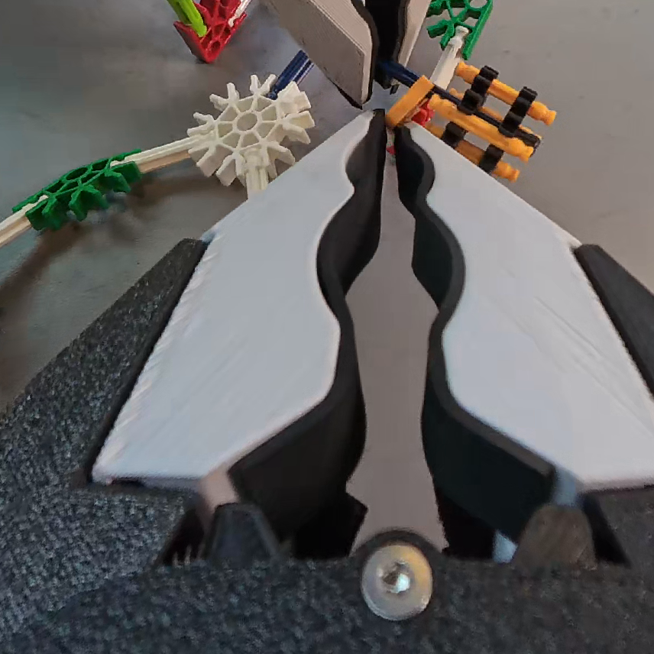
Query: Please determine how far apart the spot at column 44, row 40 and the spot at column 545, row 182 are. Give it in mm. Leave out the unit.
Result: 177
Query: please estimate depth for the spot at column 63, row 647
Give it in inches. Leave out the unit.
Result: 2.3
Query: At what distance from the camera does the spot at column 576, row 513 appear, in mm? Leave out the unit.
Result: 64
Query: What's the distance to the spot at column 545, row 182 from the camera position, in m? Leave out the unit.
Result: 0.196
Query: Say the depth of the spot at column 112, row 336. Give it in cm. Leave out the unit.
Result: 8.5
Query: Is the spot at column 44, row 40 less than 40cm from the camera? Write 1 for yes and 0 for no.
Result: 1
